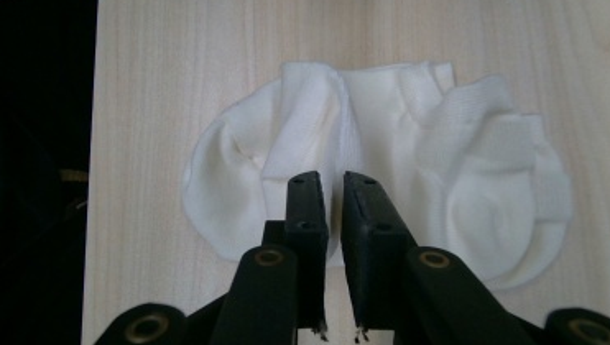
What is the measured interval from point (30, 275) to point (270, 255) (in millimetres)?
273

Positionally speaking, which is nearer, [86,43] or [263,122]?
[263,122]

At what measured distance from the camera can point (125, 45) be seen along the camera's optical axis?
17.9 cm

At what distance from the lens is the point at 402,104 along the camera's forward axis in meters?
0.16

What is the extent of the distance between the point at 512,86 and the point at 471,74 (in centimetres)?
1.8

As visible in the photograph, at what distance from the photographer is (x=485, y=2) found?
162 millimetres

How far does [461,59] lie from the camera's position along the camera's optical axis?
0.16 meters

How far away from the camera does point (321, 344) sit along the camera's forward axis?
5.95 inches

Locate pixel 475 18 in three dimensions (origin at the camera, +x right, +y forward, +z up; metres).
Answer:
(0.076, 0.161, 0.069)

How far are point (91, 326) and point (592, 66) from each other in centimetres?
25.0

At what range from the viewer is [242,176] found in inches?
6.41

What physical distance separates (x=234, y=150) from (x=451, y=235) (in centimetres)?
10.1

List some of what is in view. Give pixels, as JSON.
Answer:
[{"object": "sock", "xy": [375, 166]}]

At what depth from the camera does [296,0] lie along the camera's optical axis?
0.17 meters

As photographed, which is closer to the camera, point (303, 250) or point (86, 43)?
point (303, 250)

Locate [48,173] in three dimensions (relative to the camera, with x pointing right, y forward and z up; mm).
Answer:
(-192, 260, -1)

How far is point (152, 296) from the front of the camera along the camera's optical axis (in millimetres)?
162

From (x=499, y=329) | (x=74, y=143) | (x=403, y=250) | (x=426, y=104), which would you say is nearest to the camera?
(x=499, y=329)
